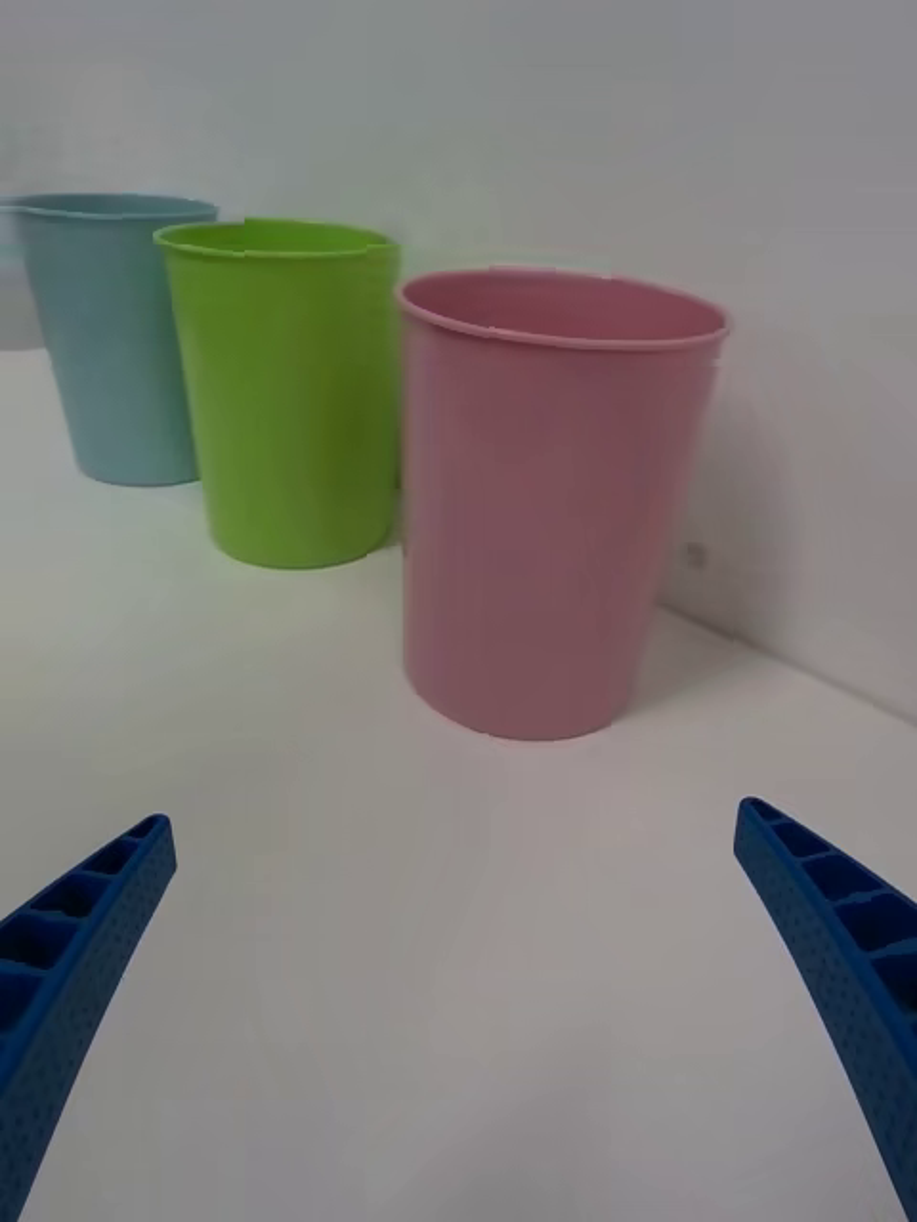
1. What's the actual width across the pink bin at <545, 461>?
Approx. 133 mm
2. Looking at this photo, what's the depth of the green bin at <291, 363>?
Approx. 475 mm
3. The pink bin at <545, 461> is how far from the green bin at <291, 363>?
Approx. 225 mm
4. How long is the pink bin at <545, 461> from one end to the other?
Approx. 265 mm
